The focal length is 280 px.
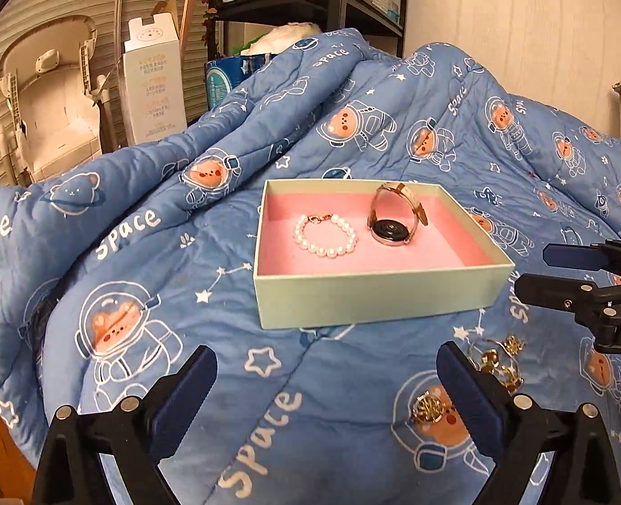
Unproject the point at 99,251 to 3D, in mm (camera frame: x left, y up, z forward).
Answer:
(198, 4, 203)

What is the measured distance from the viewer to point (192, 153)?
0.996 feet

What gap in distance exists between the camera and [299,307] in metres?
0.18

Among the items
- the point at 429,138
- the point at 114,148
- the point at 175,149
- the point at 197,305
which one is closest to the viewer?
the point at 197,305

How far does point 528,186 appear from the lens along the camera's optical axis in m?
0.41

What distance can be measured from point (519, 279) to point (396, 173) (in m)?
0.30

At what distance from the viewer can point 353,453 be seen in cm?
12.0

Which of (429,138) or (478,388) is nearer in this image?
(478,388)

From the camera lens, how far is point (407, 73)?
1.132ft

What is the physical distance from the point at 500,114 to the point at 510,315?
0.41m

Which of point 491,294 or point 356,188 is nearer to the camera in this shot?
point 491,294

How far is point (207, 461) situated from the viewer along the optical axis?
109 millimetres

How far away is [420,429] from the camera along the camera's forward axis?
12.9 centimetres

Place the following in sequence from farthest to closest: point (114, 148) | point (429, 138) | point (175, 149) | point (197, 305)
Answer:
point (114, 148) > point (429, 138) > point (175, 149) > point (197, 305)

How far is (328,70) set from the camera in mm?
369

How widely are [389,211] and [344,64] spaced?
0.28m

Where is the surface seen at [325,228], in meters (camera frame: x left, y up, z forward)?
(-0.016, 0.026, 0.295)

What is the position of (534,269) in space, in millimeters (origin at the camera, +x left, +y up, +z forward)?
(-262, -17, 245)

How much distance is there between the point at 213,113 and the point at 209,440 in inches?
16.84

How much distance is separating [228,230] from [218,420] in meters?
0.19

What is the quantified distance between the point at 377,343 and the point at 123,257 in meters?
0.22

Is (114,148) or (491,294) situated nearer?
(491,294)

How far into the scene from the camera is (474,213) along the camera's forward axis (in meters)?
0.34
